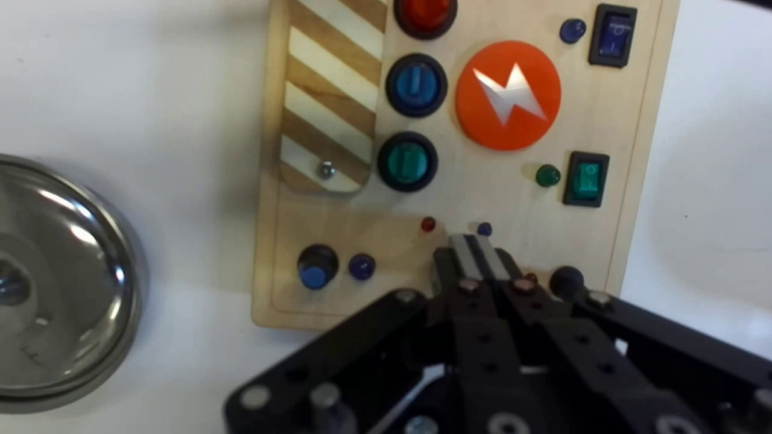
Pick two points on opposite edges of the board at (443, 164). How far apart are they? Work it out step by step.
Actual size ≈ 14.8 cm
Opposite edges: (262, 164), (645, 164)
Size in pixels = 645 - 262 = 383 px
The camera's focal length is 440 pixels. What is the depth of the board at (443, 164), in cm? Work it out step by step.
Distance from the camera = focal length × actual size / size in pixels = 440 × 14.8 / 383 = 17.0 cm
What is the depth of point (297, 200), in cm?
16.6
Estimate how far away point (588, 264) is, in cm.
18.0
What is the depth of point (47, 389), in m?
0.172
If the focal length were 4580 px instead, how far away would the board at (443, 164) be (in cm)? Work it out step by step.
Distance from the camera = focal length × actual size / size in pixels = 4580 × 14.8 / 383 = 177.0 cm
